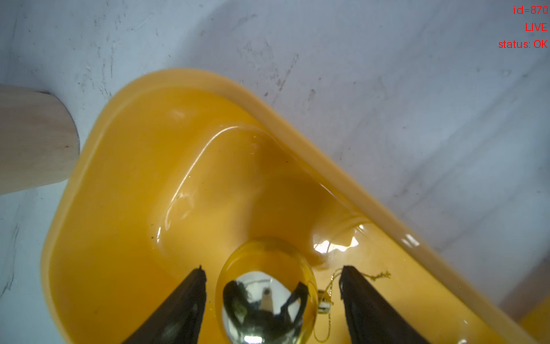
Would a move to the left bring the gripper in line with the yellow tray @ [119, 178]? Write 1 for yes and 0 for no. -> 1
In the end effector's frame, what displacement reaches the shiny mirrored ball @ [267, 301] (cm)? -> 0.3 cm left, then 1.5 cm down, then 0.1 cm back
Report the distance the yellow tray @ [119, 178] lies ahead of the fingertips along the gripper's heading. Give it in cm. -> around 2.5 cm
